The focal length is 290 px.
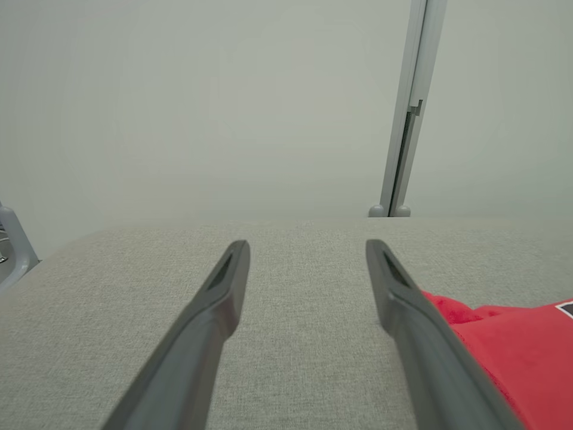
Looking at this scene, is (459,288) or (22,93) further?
(22,93)

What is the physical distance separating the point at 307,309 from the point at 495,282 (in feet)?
0.668

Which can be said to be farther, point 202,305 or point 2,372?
point 2,372

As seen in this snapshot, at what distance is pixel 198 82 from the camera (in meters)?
0.658

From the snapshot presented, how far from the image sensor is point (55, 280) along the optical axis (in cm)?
33.6

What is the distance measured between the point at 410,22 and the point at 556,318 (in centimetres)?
62.1

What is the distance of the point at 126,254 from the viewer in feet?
1.233

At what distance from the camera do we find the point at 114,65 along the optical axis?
64.8cm

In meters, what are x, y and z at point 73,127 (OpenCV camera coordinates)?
(-0.484, -0.199, 0.707)

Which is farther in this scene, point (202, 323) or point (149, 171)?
point (149, 171)

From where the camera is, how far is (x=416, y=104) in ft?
2.166

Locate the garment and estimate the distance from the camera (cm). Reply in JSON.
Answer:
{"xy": [564, 365], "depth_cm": 16.4}

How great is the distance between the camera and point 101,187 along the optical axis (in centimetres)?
77.4

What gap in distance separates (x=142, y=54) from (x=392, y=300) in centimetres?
73.9

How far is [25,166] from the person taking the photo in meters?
0.751

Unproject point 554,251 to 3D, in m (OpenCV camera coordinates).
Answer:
(0.351, 0.047, 0.339)

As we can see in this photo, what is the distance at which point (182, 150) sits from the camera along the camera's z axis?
2.384 feet

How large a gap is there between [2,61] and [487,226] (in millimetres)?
992
